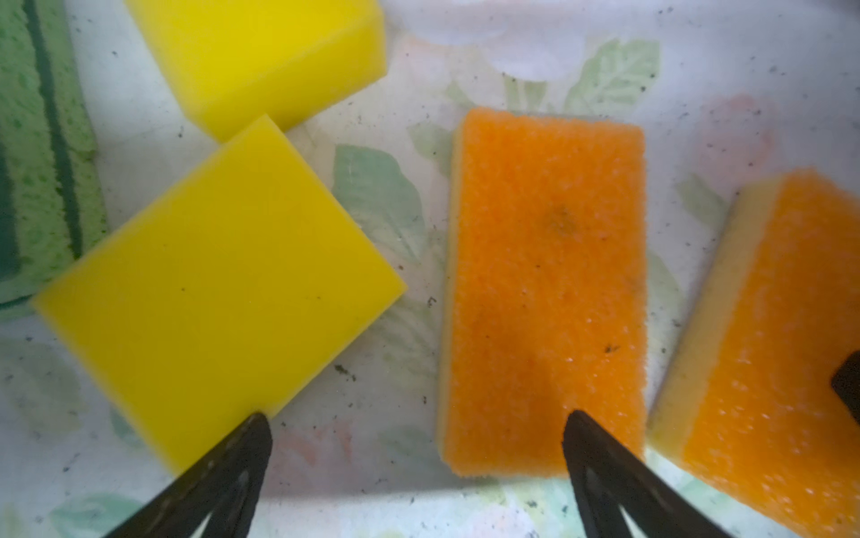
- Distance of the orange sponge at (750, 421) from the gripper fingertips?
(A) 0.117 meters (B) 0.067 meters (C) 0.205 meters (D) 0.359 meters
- A
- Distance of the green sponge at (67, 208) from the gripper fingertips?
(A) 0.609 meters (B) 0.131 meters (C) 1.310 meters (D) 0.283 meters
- B
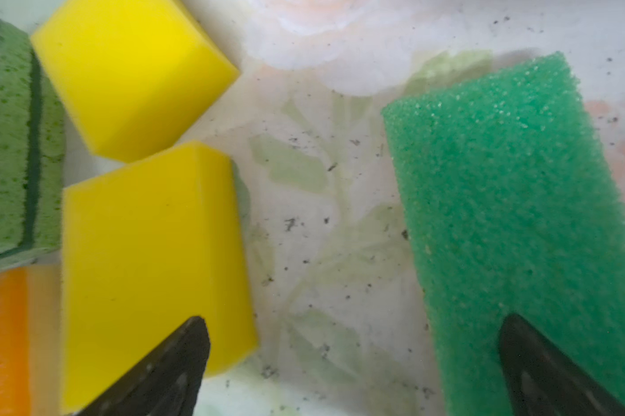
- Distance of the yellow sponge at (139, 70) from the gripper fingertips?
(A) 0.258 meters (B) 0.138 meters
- B
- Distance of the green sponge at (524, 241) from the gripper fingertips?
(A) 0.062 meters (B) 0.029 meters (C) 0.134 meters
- A
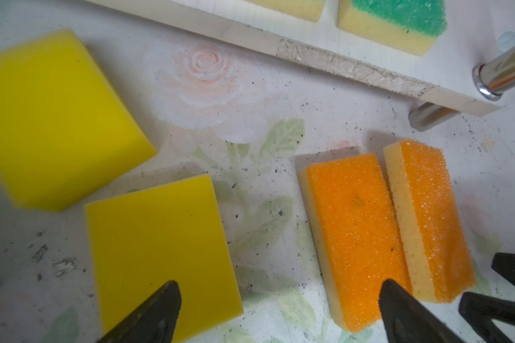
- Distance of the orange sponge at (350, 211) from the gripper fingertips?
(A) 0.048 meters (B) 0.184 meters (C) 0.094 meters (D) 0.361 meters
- C
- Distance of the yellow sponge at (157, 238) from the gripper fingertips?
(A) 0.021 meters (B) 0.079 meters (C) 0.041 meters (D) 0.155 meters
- B
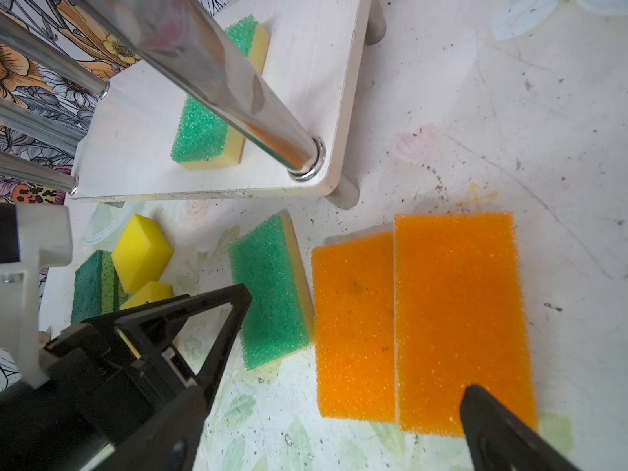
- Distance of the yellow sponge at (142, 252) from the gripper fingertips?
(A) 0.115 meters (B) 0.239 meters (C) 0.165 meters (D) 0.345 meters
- D
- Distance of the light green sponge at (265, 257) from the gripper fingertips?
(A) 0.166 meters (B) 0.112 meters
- A
